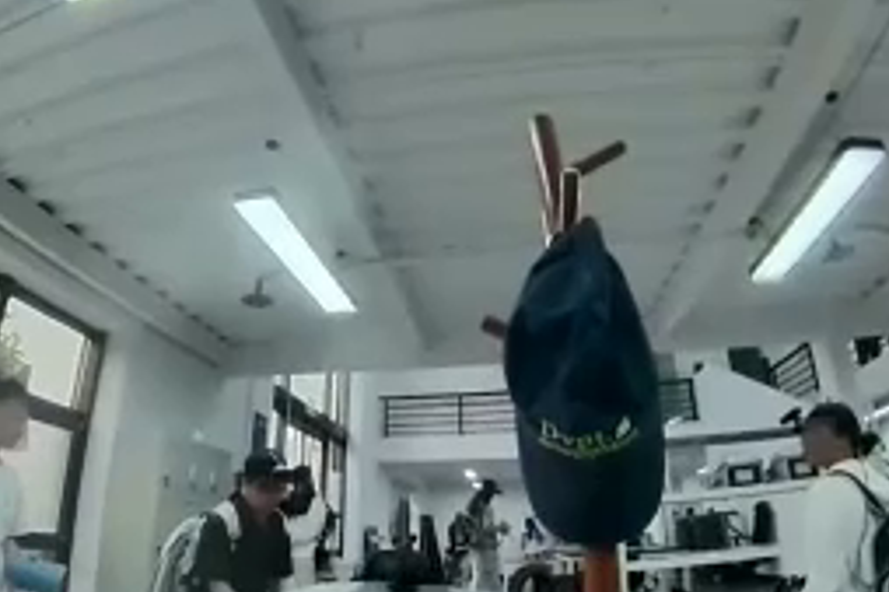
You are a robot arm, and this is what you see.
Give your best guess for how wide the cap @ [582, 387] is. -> 11.7 centimeters
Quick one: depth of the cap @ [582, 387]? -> 39.3 centimeters
